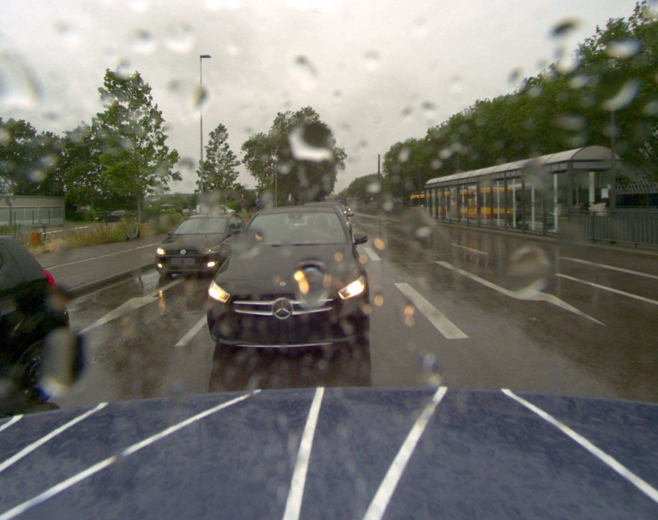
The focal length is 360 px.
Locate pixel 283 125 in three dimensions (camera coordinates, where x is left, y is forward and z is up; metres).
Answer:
(7.35, 55.81, 21.74)

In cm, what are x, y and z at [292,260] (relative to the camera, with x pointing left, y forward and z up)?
(44, 440, 1)

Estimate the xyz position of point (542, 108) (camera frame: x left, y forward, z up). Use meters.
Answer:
(-20.50, 33.45, 14.53)

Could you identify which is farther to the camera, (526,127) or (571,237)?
(526,127)

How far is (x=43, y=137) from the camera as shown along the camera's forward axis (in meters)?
56.8

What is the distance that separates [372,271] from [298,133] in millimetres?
51608

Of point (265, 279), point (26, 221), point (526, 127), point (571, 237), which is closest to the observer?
point (265, 279)

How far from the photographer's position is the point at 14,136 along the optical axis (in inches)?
2085

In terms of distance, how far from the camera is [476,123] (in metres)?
57.4

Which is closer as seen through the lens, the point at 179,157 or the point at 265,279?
the point at 265,279

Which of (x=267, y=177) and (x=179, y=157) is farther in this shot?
(x=267, y=177)

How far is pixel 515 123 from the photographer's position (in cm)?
3967

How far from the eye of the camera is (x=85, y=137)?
53968mm

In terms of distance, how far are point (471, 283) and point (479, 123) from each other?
51120 millimetres

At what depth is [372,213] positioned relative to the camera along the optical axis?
5478cm

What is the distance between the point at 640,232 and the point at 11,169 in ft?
252

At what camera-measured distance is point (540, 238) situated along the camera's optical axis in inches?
549

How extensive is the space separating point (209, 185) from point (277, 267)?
27.1 meters

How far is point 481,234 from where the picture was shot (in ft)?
55.9

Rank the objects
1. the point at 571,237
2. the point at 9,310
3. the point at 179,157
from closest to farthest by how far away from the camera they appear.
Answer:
1. the point at 9,310
2. the point at 571,237
3. the point at 179,157

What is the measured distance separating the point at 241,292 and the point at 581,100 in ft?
139

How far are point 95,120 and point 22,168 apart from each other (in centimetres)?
5055

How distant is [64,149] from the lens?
58.8 meters
